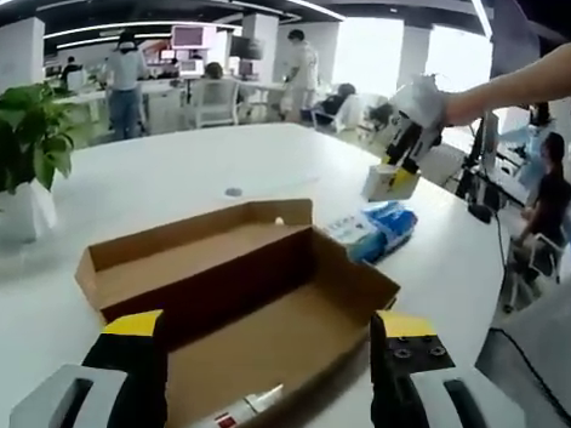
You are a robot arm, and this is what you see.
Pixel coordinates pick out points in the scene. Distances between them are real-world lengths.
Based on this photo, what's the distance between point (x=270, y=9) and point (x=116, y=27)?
3878 mm
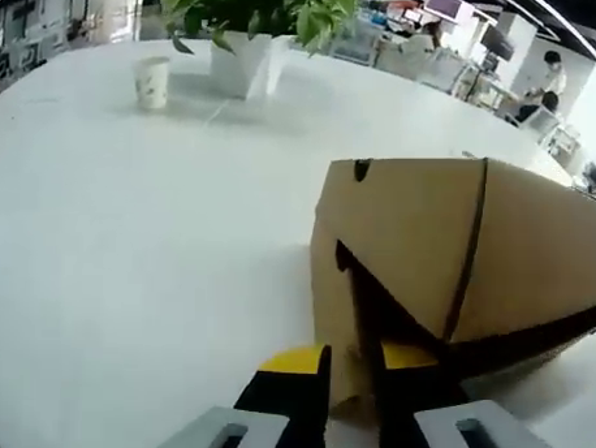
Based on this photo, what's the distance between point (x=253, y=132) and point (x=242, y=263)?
228 mm
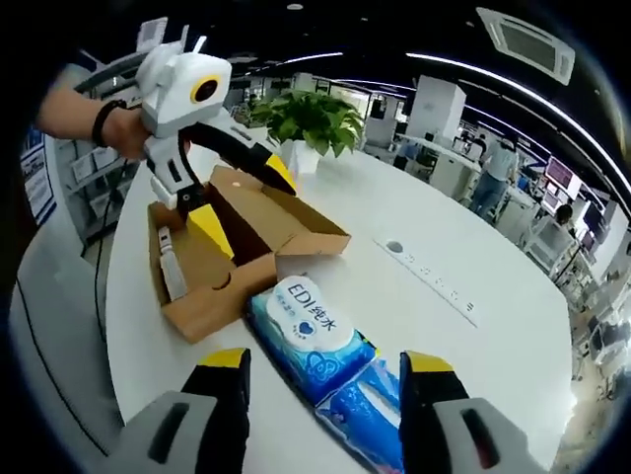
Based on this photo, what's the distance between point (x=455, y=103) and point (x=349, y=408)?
5697 mm
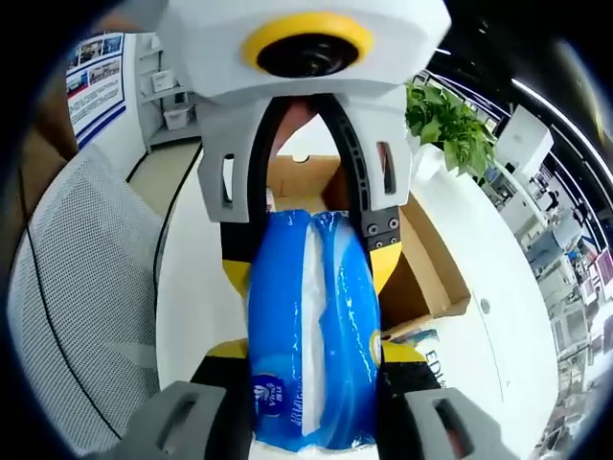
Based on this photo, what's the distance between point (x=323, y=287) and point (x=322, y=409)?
54 mm
